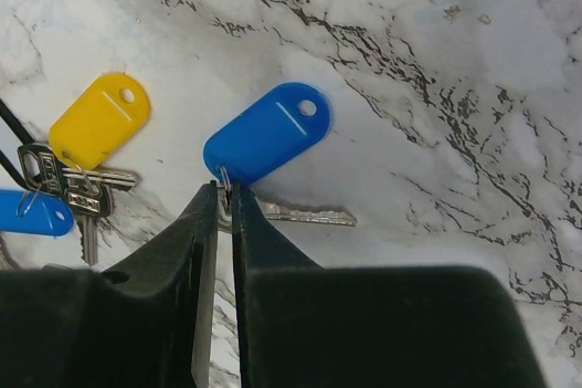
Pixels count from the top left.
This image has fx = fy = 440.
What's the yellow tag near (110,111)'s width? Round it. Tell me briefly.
Something like 2 cm.
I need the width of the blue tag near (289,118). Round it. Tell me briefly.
Something like 2 cm.
